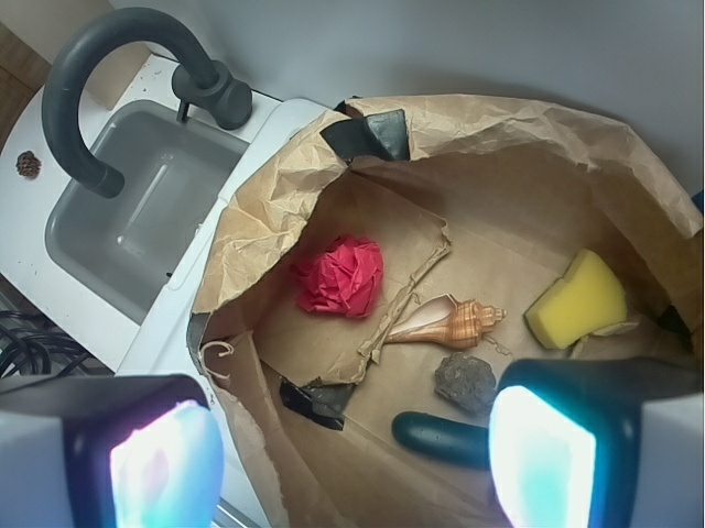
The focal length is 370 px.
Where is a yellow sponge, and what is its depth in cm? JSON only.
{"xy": [578, 300], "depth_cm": 20.4}
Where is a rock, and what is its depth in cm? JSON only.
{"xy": [465, 381], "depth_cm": 20.7}
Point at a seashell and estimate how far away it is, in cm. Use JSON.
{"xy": [451, 323], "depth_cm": 21.2}
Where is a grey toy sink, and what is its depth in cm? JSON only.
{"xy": [144, 210], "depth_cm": 40.7}
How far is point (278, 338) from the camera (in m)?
0.254
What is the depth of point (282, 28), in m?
0.233
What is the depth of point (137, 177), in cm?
40.0
